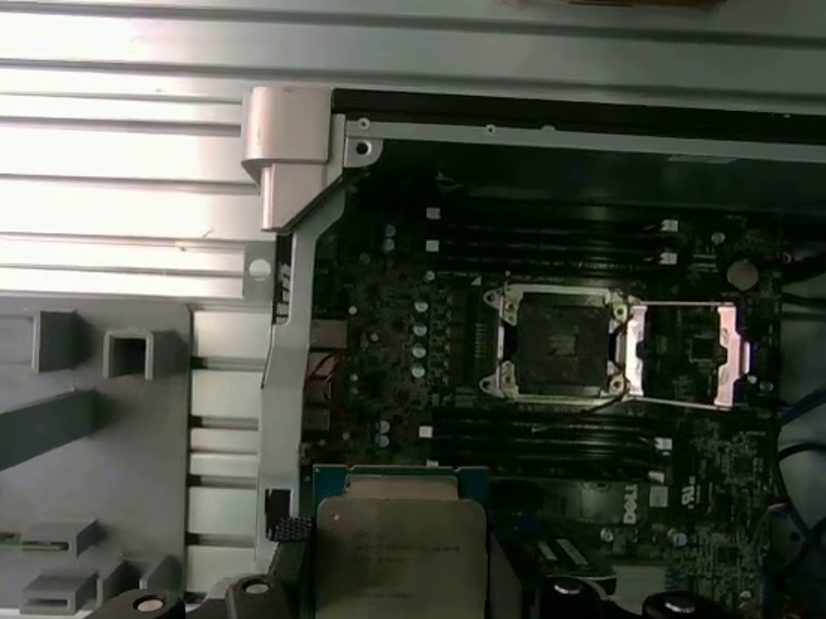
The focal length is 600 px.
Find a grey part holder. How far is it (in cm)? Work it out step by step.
Pixel: (56, 335)
Edge pixels: (33, 314), (33, 371)
Size in pixels = 371 - 314 = 57 px
Actual size ≈ 3.4 cm
Distance = focal length × actual size / size in pixels = 600 × 3.4 / 57 = 35.8 cm
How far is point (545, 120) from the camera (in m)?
0.233
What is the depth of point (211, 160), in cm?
40.5
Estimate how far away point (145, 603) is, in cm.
10.4
